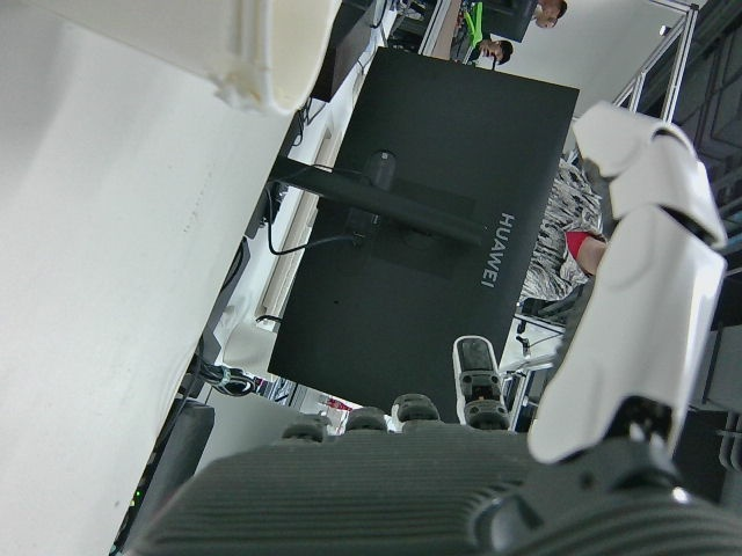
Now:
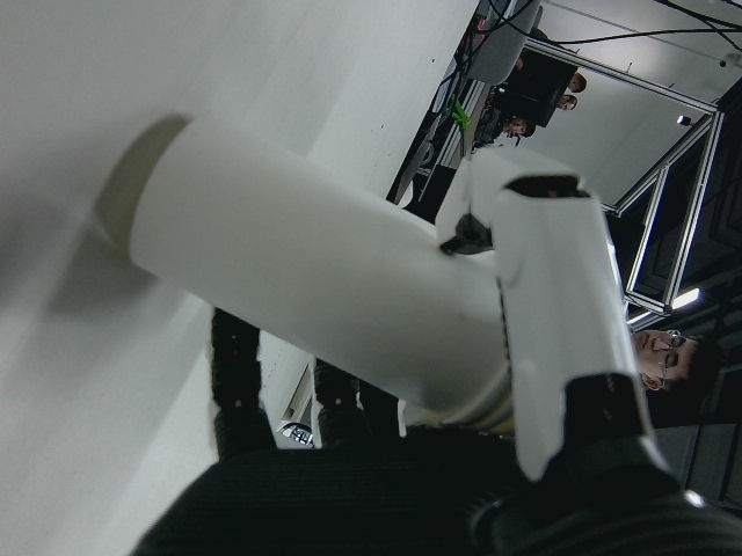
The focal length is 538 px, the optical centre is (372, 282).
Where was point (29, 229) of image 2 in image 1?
out of view
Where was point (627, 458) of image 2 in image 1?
on the gripper
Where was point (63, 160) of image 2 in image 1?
out of view
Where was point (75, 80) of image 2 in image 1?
out of view
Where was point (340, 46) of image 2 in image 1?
out of view
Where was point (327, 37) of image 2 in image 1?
out of view
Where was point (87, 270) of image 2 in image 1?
out of view
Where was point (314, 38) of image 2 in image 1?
out of view
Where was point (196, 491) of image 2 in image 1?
on the gripper
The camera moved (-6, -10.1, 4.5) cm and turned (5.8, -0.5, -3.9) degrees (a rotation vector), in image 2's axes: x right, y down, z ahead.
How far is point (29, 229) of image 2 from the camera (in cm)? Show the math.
Same point in image 1: out of view, so can't triangulate
Depth by eye ≈ 12.6 cm
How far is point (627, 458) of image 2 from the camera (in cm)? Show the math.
Same point in image 1: it moves with the camera, so can't triangulate
Depth by eye ≈ 7.5 cm
